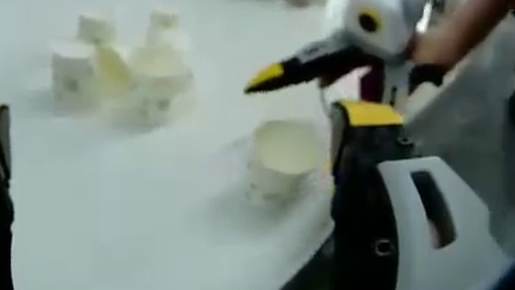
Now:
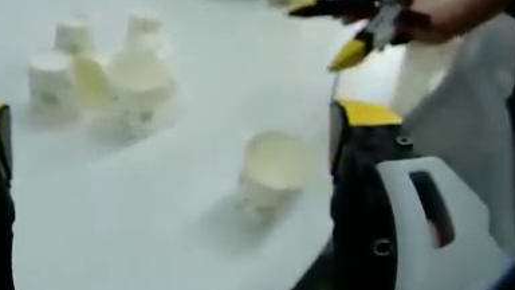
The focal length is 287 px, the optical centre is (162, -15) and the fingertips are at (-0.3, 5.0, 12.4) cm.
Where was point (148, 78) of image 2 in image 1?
[166, 69]
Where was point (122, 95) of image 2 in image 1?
[141, 84]
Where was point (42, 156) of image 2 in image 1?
[59, 142]
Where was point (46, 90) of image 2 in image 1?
[69, 76]
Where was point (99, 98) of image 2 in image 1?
[119, 87]
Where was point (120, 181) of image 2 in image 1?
[134, 166]
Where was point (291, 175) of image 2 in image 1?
[305, 159]
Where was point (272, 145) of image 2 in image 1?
[284, 132]
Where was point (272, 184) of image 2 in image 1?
[281, 167]
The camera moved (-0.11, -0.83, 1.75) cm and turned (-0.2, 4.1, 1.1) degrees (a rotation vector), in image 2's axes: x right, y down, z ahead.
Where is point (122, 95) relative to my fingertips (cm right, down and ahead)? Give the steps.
In image 1: (141, 84)
Lens distortion: too large to triangulate
Depth by eye: about 28.4 cm
Right of the camera: about -4.2 cm
Down from the camera: about 11.6 cm
Offset = (right, down, depth) - fingertips = (-4.2, 11.6, 28.4) - (-0.3, 5.0, 12.4) = (-3.9, 6.6, 16.0) cm
Is that point where the fingertips would close? no
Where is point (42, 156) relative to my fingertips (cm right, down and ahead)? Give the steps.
In image 1: (59, 142)
Lens distortion: too large to triangulate
Depth by eye: about 25.0 cm
Right of the camera: about -13.0 cm
Down from the camera: about 18.5 cm
Offset = (right, down, depth) - fingertips = (-13.0, 18.5, 25.0) - (-0.3, 5.0, 12.4) = (-12.7, 13.5, 12.6) cm
Is that point where the fingertips would close? no
